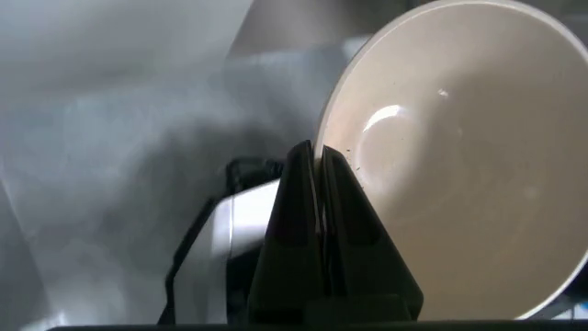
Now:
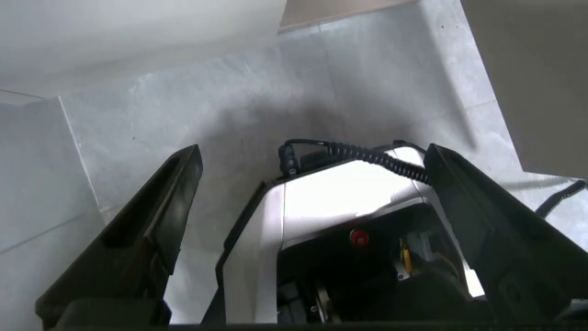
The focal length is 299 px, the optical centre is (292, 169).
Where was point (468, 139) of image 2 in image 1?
hidden
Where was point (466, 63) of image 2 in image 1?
hidden
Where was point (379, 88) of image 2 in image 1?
[312, 112]
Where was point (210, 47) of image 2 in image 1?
[156, 71]
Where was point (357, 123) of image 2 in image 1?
[293, 143]
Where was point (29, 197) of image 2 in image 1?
out of view
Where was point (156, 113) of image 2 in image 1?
[95, 133]
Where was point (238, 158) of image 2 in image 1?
[181, 177]
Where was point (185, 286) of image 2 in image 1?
[124, 310]
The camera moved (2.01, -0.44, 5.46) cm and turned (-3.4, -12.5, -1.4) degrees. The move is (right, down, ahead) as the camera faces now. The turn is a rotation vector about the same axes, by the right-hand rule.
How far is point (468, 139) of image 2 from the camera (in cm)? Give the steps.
Same point in image 1: hidden, so can't triangulate
Depth by eye ≈ 73.0 cm
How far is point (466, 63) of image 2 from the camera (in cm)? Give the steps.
Same point in image 1: hidden, so can't triangulate
Depth by eye ≈ 70.0 cm
